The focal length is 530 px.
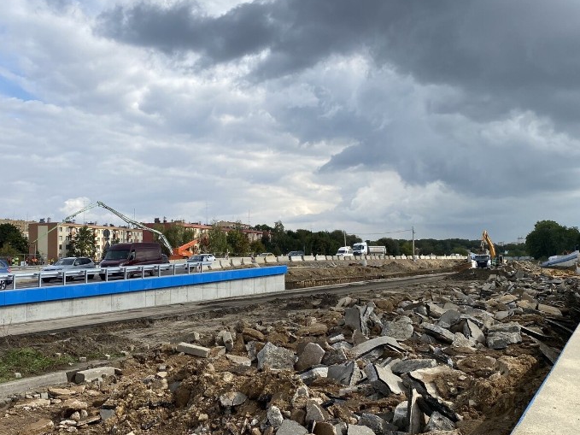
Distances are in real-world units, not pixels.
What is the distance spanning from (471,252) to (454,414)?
61.2 meters

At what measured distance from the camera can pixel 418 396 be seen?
22.0 ft

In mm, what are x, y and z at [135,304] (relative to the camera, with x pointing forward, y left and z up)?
(25176, 7469, -4226)

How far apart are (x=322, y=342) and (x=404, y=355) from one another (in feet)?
6.97

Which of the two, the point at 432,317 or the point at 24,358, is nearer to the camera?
the point at 24,358

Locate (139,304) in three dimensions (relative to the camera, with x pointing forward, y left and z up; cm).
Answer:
(2541, 733, -426)

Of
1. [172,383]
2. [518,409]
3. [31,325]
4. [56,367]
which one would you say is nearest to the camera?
[518,409]

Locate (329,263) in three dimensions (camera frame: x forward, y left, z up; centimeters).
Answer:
(6089, -452, -537)

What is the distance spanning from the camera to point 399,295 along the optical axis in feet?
75.6

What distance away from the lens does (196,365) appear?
30.5 feet

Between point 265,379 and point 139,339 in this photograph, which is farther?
point 139,339

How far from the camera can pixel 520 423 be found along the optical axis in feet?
17.4

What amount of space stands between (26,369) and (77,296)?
11.5 meters

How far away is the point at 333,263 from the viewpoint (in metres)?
61.4

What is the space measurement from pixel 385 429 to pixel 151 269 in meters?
22.8

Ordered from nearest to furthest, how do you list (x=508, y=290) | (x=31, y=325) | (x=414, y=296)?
(x=31, y=325) < (x=414, y=296) < (x=508, y=290)

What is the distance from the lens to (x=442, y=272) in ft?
211

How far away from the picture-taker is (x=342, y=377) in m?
8.36

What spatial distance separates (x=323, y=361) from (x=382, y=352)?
127cm

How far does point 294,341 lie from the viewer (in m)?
12.7

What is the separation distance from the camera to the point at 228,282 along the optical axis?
106 feet

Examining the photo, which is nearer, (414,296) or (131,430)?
(131,430)

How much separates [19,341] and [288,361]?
9070mm
